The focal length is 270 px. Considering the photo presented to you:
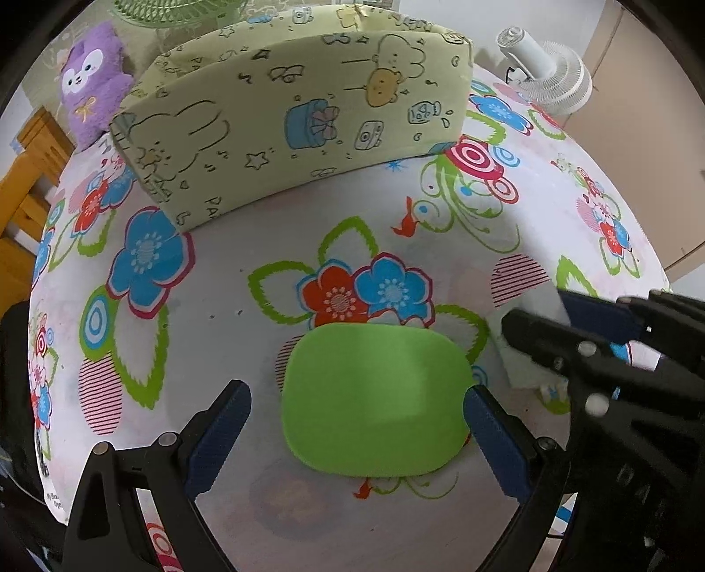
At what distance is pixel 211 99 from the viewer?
3.06 inches

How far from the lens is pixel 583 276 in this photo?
151mm

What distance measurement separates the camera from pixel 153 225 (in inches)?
5.94

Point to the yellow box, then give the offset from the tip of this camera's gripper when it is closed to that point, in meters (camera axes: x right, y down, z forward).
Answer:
(299, 119), offset (-0.027, -0.128, -0.022)

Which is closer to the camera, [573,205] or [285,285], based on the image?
[285,285]

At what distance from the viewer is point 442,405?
4.56 inches

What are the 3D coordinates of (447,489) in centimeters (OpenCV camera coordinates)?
(4.7, 9.2, 10.9)

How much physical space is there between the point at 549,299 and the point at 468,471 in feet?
0.309

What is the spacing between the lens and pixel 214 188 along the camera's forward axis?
4.96 inches

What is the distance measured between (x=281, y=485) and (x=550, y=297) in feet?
0.513

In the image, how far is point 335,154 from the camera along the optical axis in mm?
141

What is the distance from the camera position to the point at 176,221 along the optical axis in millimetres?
133

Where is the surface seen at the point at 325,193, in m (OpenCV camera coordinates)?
(-0.018, -0.072, 0.160)

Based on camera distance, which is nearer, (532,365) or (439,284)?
(532,365)

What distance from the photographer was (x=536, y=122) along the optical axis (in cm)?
22.0

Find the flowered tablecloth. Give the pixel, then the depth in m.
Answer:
(228, 317), 0.134 m

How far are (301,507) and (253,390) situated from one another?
0.213 ft

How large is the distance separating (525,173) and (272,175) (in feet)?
0.669

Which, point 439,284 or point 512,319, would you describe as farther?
point 439,284
